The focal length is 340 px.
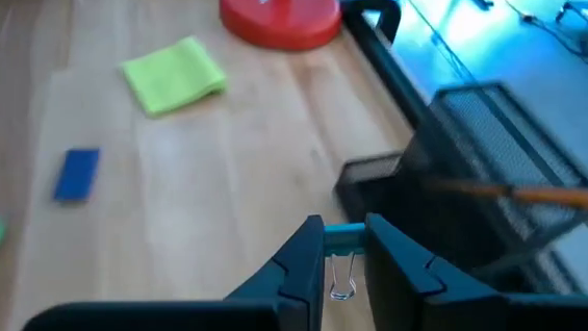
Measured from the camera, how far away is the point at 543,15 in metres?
2.485

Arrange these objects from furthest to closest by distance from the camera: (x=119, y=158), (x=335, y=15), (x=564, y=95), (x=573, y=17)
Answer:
(x=573, y=17), (x=564, y=95), (x=335, y=15), (x=119, y=158)

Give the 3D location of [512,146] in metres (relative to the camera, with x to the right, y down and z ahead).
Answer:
(0.127, -0.011, 0.190)

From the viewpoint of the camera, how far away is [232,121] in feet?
1.010

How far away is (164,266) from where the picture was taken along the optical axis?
223 mm

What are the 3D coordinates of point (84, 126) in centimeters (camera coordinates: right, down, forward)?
(-16.9, -3.1, 28.4)

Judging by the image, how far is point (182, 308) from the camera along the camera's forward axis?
0.035m

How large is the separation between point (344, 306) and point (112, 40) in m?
0.336

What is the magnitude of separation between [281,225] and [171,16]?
0.941ft

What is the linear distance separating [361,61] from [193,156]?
222mm

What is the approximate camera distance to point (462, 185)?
0.208 m

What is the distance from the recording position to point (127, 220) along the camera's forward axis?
0.786 feet

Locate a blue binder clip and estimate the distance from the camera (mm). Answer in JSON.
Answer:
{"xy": [341, 233], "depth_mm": 102}

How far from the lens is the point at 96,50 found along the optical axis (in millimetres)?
342

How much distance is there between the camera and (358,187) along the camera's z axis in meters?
0.269

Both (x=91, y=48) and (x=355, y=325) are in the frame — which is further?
(x=91, y=48)

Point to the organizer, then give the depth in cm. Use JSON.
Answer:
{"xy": [492, 161], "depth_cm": 18.8}

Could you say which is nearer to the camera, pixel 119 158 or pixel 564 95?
pixel 119 158

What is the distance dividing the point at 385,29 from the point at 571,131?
1852 millimetres
